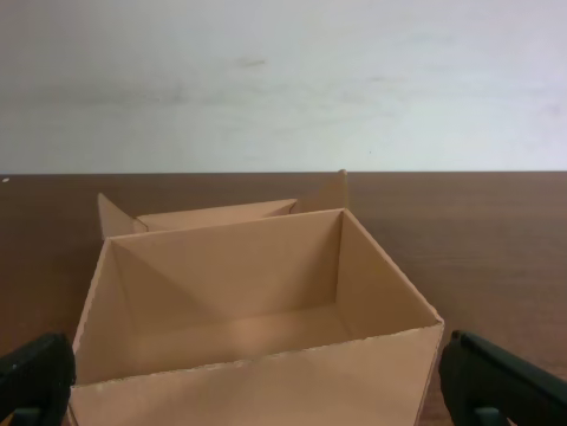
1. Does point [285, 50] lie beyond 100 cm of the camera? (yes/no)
No
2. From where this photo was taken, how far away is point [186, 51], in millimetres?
Estimated at 559 mm.
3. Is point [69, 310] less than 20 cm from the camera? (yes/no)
No
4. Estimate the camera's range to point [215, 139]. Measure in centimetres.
62.1 cm from the camera.
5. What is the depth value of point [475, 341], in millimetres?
Approximately 85 mm.
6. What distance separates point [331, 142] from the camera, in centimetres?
Depth: 62.0 cm.
